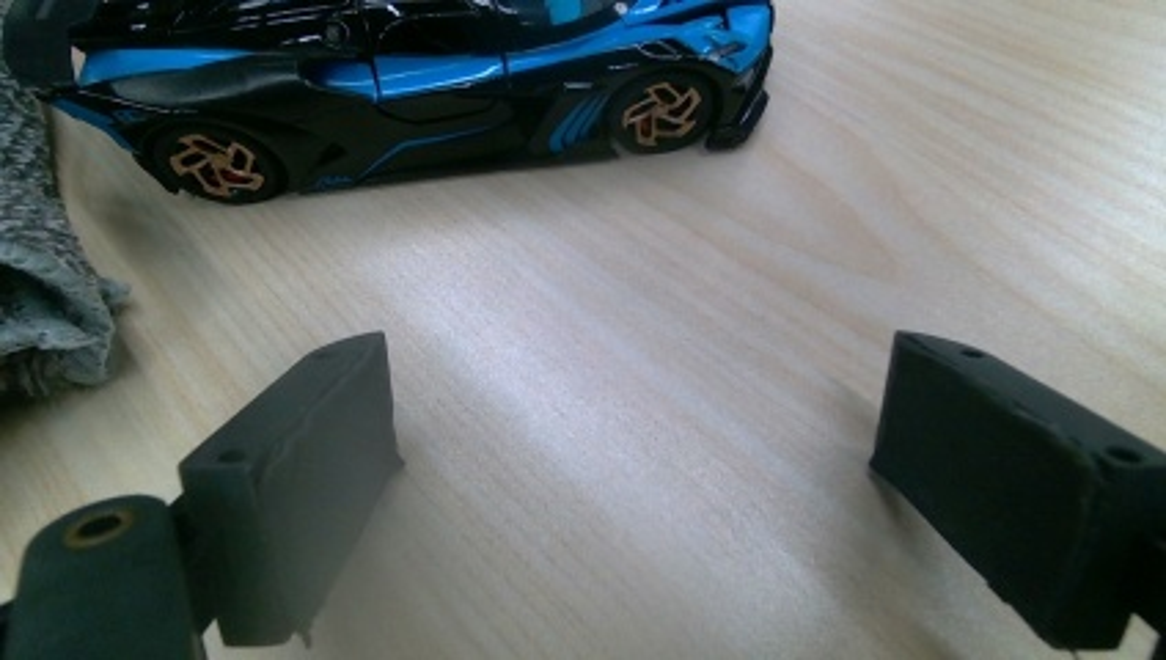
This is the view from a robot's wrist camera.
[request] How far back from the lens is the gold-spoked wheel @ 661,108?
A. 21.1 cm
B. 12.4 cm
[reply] B
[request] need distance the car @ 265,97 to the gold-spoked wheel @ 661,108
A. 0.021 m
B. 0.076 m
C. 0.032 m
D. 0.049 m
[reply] B
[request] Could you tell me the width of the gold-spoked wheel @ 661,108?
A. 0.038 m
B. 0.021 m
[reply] B
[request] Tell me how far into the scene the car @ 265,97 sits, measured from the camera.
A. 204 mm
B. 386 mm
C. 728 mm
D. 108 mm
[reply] D
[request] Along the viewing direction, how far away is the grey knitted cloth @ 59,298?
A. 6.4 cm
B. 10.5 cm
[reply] B
